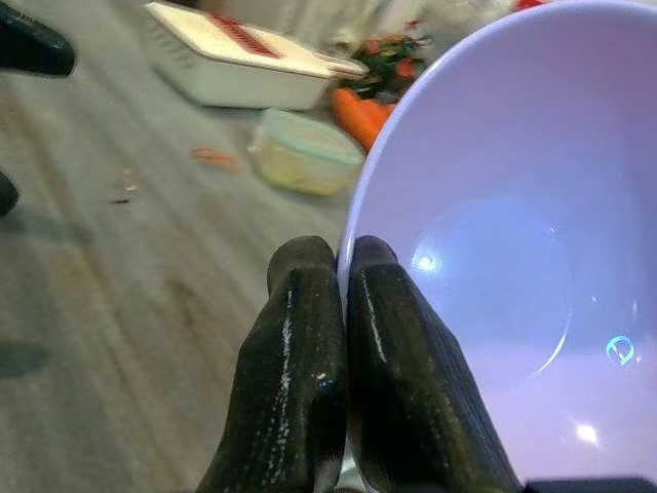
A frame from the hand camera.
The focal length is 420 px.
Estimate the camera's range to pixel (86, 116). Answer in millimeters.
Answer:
297
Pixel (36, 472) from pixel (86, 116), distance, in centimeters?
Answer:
24.2
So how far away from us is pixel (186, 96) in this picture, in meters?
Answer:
0.392
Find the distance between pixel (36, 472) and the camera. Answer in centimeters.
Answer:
13.7
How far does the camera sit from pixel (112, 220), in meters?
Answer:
0.232
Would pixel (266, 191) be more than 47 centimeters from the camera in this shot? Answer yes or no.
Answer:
No
